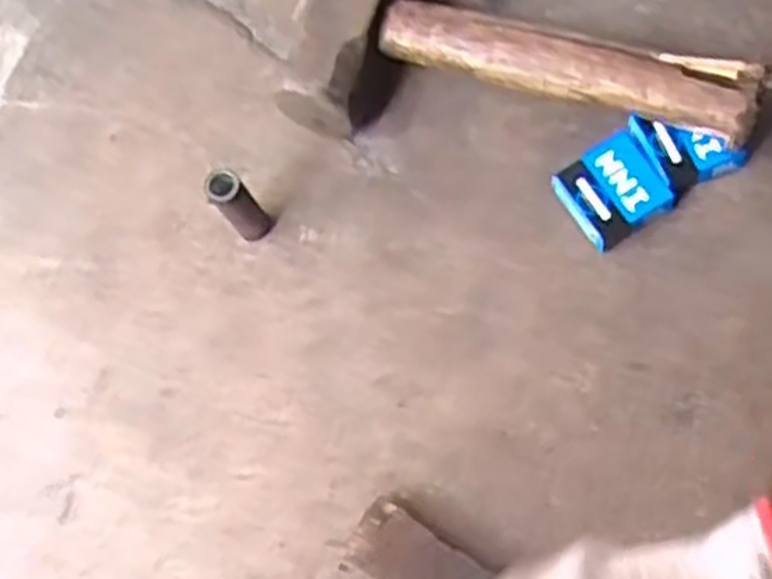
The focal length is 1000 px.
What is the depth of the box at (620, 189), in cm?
53.5
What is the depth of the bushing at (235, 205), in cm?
52.1
